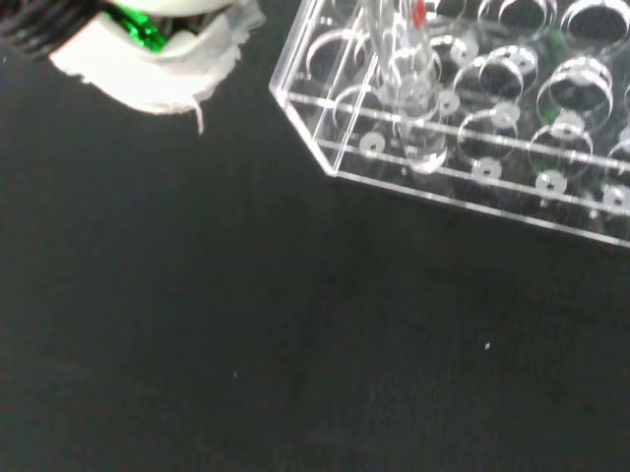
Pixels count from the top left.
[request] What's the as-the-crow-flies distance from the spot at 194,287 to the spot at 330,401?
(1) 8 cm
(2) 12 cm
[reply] 1
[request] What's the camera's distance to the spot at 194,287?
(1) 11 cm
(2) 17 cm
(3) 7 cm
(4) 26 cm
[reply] 4
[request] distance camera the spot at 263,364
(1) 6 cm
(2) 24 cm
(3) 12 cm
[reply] 2
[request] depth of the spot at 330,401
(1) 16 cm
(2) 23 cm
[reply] 2
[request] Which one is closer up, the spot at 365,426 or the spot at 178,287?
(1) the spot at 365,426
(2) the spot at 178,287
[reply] 1
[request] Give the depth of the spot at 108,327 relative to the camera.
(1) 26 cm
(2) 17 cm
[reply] 1
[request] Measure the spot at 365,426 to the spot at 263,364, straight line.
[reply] 5 cm.
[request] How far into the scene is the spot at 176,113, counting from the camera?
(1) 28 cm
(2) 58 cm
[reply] 1
